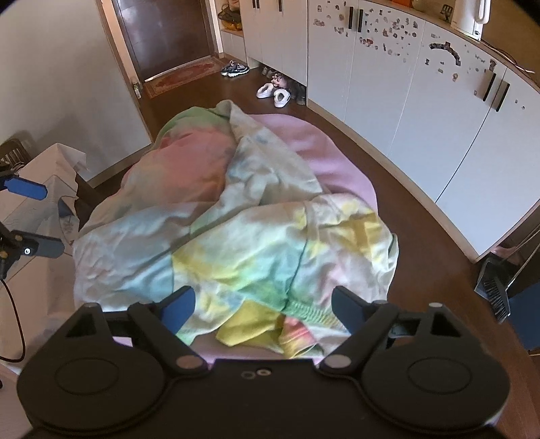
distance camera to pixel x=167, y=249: 0.178 m
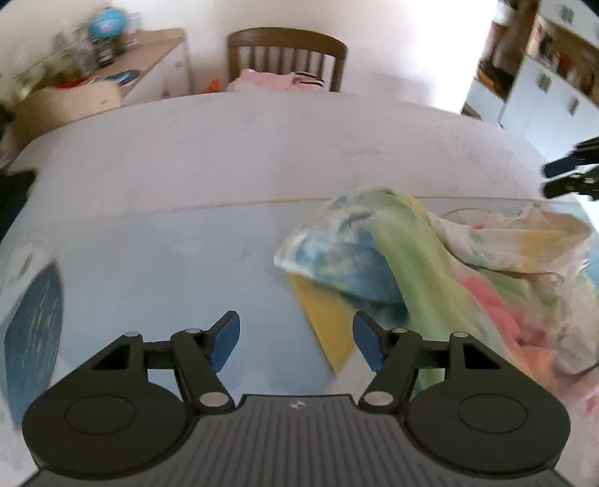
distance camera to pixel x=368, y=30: 0.818 m
